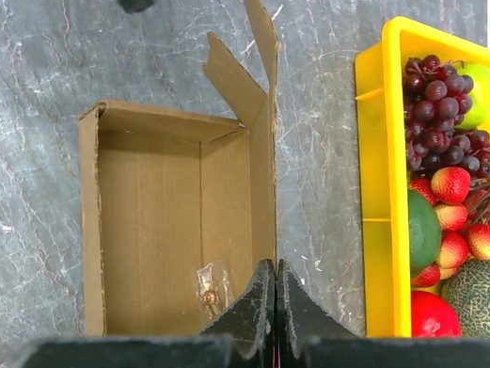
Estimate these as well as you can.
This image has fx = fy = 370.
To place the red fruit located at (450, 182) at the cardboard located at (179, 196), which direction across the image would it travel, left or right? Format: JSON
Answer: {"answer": "left"}
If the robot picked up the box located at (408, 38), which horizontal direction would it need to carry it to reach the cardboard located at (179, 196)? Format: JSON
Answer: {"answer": "left"}
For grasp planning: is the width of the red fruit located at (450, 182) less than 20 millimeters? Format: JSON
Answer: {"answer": false}
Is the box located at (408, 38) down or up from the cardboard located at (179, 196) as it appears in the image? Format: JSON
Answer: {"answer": "up"}
